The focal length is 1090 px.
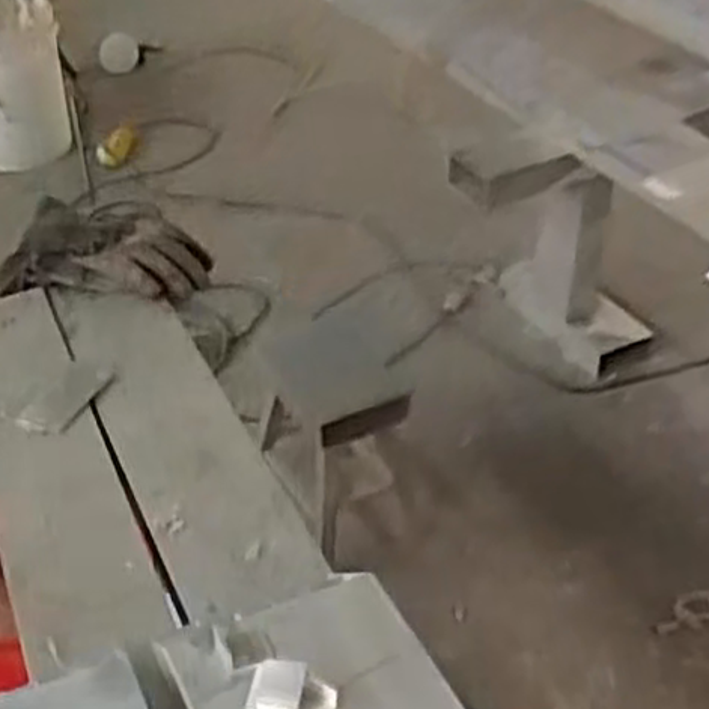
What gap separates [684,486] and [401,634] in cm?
134.9

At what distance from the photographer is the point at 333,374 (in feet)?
6.507

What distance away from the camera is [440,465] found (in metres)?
1.981

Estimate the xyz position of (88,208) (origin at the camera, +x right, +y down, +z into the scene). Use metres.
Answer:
(-0.661, -0.362, 2.723)

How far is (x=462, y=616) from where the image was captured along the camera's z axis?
171.9cm

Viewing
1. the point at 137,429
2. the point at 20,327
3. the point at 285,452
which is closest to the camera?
the point at 137,429

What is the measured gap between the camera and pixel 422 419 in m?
2.038

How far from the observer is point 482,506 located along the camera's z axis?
1932 mm

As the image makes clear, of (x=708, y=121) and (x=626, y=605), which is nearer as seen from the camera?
(x=626, y=605)

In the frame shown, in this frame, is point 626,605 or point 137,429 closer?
point 137,429

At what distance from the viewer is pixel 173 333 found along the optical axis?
114.7 cm

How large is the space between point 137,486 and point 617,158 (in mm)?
1134

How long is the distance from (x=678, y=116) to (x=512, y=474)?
639 millimetres

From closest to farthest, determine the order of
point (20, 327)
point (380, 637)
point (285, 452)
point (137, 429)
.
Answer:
1. point (380, 637)
2. point (137, 429)
3. point (20, 327)
4. point (285, 452)

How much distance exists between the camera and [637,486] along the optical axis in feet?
6.354

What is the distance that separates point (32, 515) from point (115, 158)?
2.068m

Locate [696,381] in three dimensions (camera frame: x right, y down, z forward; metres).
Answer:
(0.599, 0.058, 2.076)

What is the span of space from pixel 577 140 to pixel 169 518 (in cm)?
120.2

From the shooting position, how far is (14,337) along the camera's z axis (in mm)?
1128

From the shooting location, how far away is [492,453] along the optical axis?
2032 mm

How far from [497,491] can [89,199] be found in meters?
1.348

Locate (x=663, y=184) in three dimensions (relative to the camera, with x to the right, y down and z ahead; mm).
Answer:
(419, -226, 1660)
